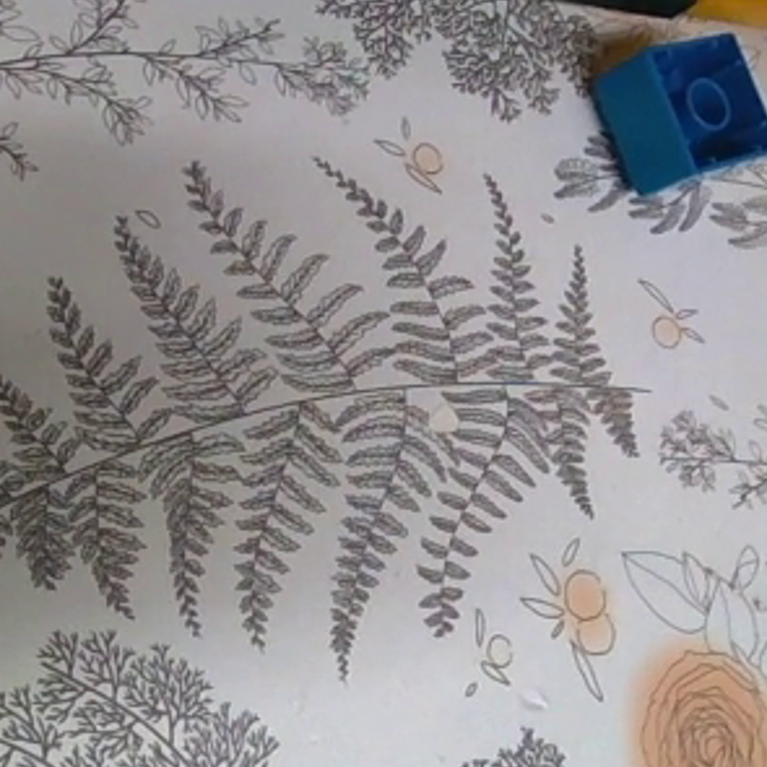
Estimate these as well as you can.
If something struck the blue lego at [682, 110] on its right as seen in the photo, would the blue lego at [682, 110] move toward the edge or the middle of the frame?
a) the edge
b) the middle
-> b
If the camera pans right, does the blue lego at [682, 110] leave the frame earlier or later than whatever is at the centre right now?
a) earlier
b) later
-> b
